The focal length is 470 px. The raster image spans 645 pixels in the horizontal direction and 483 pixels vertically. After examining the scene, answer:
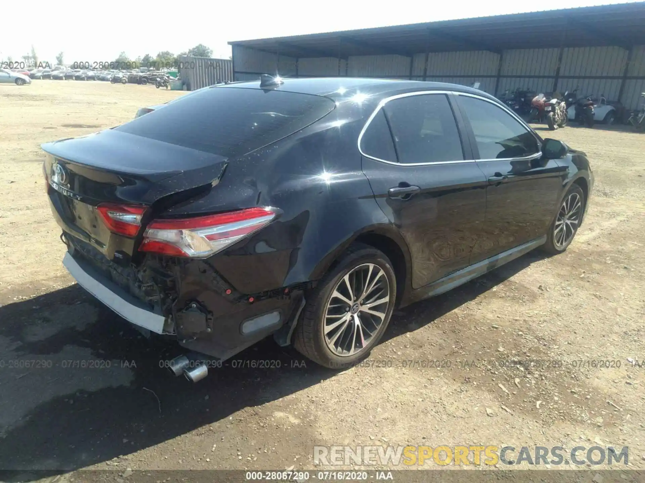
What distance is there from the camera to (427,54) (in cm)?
2839

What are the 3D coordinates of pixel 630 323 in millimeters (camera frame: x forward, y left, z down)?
(3752, -2480, 660)

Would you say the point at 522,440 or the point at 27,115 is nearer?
the point at 522,440

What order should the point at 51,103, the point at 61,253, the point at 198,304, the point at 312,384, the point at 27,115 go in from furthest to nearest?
1. the point at 51,103
2. the point at 27,115
3. the point at 61,253
4. the point at 312,384
5. the point at 198,304

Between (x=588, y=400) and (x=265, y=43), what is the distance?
37752 millimetres

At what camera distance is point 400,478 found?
2.27 metres

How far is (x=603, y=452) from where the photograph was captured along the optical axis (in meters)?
2.46

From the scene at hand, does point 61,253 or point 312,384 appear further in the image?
point 61,253

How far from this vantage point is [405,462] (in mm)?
2363

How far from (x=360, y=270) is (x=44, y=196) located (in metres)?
5.35

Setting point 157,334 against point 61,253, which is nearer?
point 157,334

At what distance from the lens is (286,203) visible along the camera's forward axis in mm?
2414

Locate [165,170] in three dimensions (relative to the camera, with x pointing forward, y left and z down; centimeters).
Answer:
(229, 77, -35)

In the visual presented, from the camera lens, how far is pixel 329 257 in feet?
8.57

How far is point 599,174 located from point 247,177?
957cm

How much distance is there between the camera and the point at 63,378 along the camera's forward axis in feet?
9.21

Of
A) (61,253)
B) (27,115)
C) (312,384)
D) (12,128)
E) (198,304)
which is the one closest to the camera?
(198,304)

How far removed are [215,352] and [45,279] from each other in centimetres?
246

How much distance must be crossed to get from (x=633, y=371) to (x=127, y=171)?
3.41 m

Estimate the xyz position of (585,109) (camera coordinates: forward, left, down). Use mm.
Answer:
(20078, -11329, -5719)

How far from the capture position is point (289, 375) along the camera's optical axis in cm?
298

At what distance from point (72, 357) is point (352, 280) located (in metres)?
1.87

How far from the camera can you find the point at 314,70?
42031 millimetres
